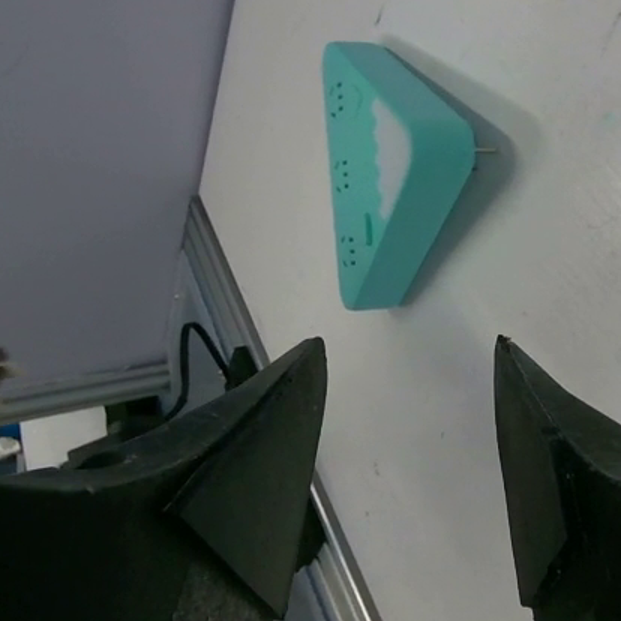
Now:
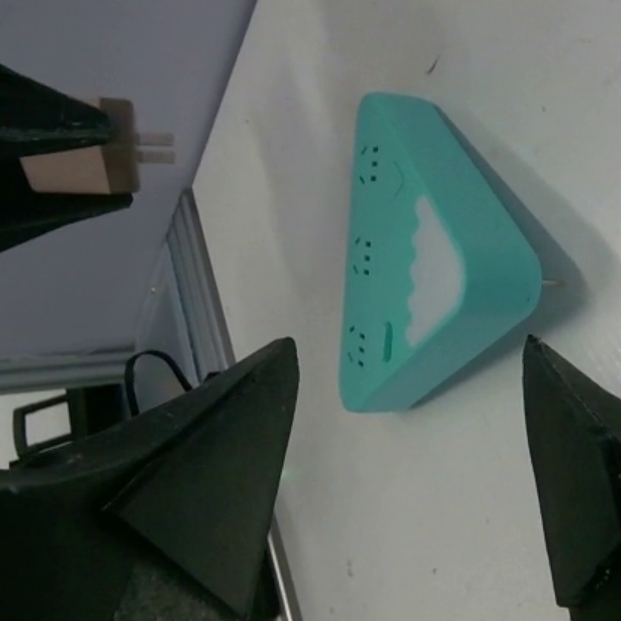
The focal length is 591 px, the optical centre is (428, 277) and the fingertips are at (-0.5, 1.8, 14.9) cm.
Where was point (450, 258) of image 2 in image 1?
[400, 134]
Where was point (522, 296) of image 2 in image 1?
[461, 155]
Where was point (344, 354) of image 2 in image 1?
[340, 263]
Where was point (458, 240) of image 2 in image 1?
[404, 118]
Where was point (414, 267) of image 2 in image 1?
[378, 156]
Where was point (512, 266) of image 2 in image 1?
[449, 133]
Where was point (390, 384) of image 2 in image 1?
[376, 265]
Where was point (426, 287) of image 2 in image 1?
[388, 166]
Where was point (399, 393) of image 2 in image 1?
[387, 279]
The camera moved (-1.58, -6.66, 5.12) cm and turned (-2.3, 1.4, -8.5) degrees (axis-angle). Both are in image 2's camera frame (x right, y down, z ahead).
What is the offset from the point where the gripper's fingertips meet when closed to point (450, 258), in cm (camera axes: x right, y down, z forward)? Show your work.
Same point in image 1: (400, 134)
Lens distortion: small
With the camera's turn undone = (400, 134) rotated by (2.3, -1.4, 8.5) degrees = (409, 105)
Shift in y = 105 − 258 = -153 px
Pixels from centre = 105 − 277 = -172 px
Depth = (focal length × move down − pixels from centre × move ahead) ÷ shift = (591 × (-6.66) − (-172) × 5.12) ÷ (-153) = (-3936.06 − (-880.64)) ÷ (-153) = -3055.42 ÷ (-153) = 20.0 cm
Right of the camera = (x − centre x) × depth ÷ focal length = (450 − 428) × 20.0 ÷ 591 = 0.7 cm
Down from the camera = (y − centre y) × depth ÷ focal length = (258 − 277) × 20.0 ÷ 591 = -0.6 cm
From the fingertips = (right, down, depth) − fingertips = (0.7, -0.6, 20.0) − (-0.5, 1.8, 14.9) = (1.2, -2.4, 5.1) cm
Between the fingers? no
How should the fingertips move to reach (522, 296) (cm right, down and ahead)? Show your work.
Same point in image 1: (461, 155)
Lens distortion: small
With the camera's turn undone = (461, 155) rotated by (2.3, -1.4, 8.5) degrees = (466, 136)
Shift in y = 136 − 296 = -160 px
Pixels from centre = 136 − 277 = -141 px
Depth = (focal length × move down − pixels from centre × move ahead) ÷ shift = (591 × (-6.66) − (-141) × 5.12) ÷ (-160) = (-3936.06 − (-721.92)) ÷ (-160) = -3214.14 ÷ (-160) = 20.1 cm
Right of the camera = (x − centre x) × depth ÷ focal length = (522 − 428) × 20.1 ÷ 591 = 3.2 cm
Down from the camera = (y − centre y) × depth ÷ focal length = (296 − 277) × 20.1 ÷ 591 = 0.6 cm
From the fingertips = (right, down, depth) − fingertips = (3.2, 0.6, 20.1) − (-0.5, 1.8, 14.9) = (3.7, -1.2, 5.2) cm
Between the fingers? no
